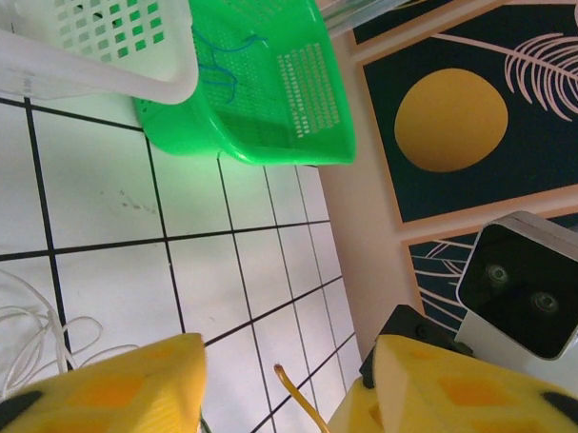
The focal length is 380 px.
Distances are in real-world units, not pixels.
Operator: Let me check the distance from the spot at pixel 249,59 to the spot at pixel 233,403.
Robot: 17.3 inches
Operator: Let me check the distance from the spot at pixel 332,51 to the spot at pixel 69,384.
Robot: 23.6 inches
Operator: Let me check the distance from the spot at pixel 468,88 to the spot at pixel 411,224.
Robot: 9.8 inches
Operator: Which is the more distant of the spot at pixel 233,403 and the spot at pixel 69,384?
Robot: The spot at pixel 233,403
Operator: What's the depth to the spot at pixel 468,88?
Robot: 25.0 inches
